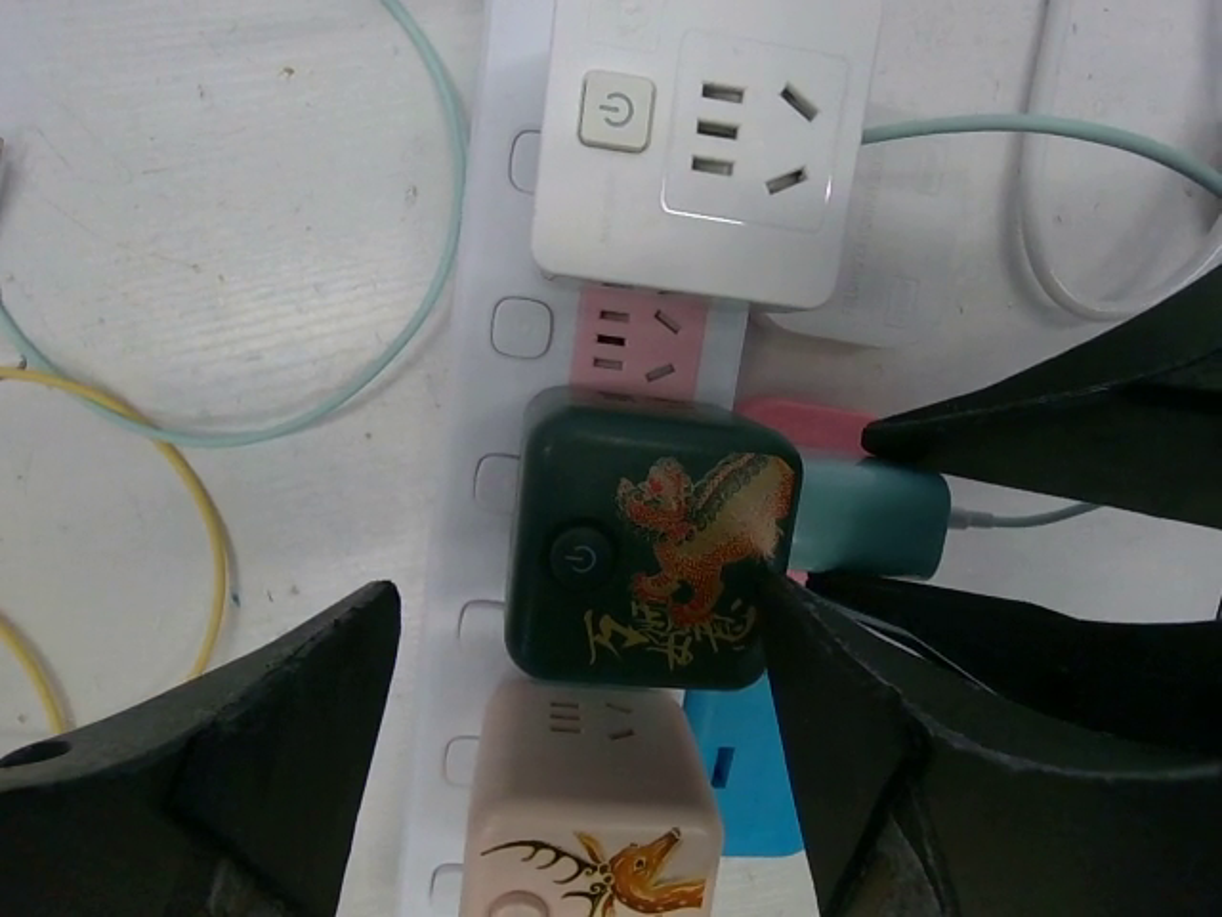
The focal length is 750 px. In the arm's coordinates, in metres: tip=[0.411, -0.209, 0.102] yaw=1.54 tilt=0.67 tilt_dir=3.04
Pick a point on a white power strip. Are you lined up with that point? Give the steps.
White power strip: pixel (516, 316)
Where the gripper would land, going straight down: (582, 587)
Gap right in the picture ≈ -0.016 m
Gap up in the picture ≈ 0.055 m
Picture right, in the arm's axes = (cos(yaw), sin(yaw)) = (cos(1.54), sin(1.54)) = (0.031, 1.000)
Picture up, in the arm's axes = (-sin(yaw), cos(yaw)) = (-1.000, 0.031)
Move = gap right × picture right + gap up × picture up = -0.016 × (0.031, 1.000) + 0.055 × (-1.000, 0.031) = (-0.055, -0.014) m
Target = tip + move = (0.411, -0.209) + (-0.055, -0.014) = (0.356, -0.223) m
Distance to move = √((-0.055)² + (-0.014)²) = 0.057 m
Lined up (within 0.02 m)? 0.057 ≥ 0.02, so no
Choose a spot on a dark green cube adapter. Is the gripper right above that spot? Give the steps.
Dark green cube adapter: pixel (655, 505)
Where the gripper would land, going straight down: (582, 587)
Gap right in the picture ≈ 0.013 m
Gap up in the picture ≈ 0.018 m
Picture right, in the arm's axes = (cos(yaw), sin(yaw)) = (cos(1.54), sin(1.54)) = (0.031, 1.000)
Picture up, in the arm's axes = (-sin(yaw), cos(yaw)) = (-1.000, 0.031)
Move = gap right × picture right + gap up × picture up = 0.013 × (0.031, 1.000) + 0.018 × (-1.000, 0.031) = (-0.018, 0.014) m
Target = tip + move = (0.411, -0.209) + (-0.018, 0.014) = (0.393, -0.195) m
Distance to move = √((-0.018)² + 0.014²) = 0.023 m
Lined up (within 0.02 m)? 0.023 ≥ 0.02, so no
